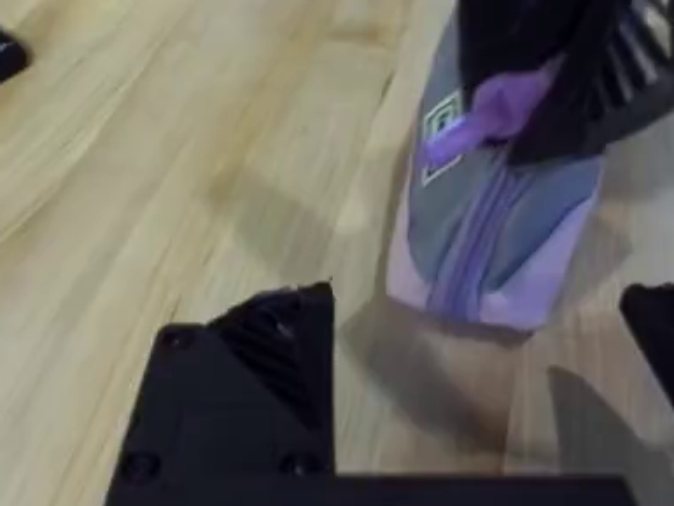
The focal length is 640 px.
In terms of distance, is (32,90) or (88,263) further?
(32,90)

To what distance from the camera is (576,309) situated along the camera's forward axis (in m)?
0.282

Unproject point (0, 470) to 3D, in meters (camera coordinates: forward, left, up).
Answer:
(0.235, 0.124, -0.080)

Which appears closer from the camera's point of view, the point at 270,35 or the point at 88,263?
the point at 88,263

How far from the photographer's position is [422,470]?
0.791ft

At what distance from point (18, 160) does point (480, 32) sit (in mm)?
248

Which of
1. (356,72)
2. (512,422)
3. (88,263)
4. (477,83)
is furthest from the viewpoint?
(356,72)

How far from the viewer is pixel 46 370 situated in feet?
0.850

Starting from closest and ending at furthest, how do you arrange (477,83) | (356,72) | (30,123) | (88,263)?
(477,83) < (88,263) < (30,123) < (356,72)

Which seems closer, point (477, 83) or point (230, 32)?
point (477, 83)

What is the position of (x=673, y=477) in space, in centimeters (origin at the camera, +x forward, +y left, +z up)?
(24.1, -12.7, -8.5)

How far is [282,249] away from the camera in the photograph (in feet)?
0.975

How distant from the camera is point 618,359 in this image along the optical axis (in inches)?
10.58

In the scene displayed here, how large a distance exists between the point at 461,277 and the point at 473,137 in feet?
0.229

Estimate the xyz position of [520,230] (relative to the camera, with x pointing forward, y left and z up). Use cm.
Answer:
(23.5, -6.8, 0.8)

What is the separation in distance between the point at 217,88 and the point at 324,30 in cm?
8.1

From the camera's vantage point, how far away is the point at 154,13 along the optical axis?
0.398m

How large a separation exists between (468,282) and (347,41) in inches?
7.99

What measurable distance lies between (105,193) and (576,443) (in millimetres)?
240

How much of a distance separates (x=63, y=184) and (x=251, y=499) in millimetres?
260

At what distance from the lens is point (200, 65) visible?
0.370m

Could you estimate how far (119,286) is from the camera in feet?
0.927

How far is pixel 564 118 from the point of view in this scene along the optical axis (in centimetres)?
17.4
